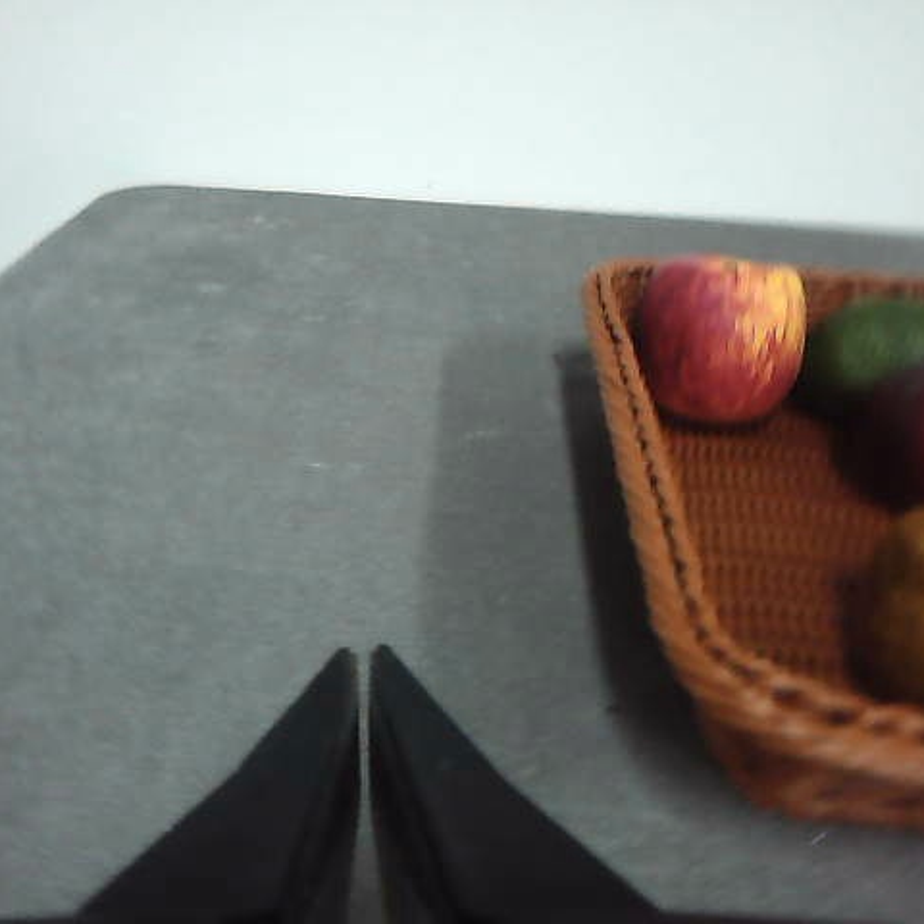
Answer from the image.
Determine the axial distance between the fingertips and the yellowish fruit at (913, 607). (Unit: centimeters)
Approximately 11.2 centimeters.
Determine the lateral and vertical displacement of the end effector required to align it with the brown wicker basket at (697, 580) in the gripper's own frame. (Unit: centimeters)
Right by 8.5 centimeters and down by 3.7 centimeters.
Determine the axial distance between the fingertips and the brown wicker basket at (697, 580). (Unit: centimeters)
Approximately 9.6 centimeters.
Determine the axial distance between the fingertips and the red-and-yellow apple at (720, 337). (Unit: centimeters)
Approximately 24.9 centimeters.
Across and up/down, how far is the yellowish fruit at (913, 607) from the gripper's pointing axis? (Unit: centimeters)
Right by 15.3 centimeters and down by 5.3 centimeters.
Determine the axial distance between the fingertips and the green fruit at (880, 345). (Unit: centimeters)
Approximately 25.8 centimeters.
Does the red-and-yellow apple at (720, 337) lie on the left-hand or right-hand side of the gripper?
Right.
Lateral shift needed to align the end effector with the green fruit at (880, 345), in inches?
Right by 8.5 inches.
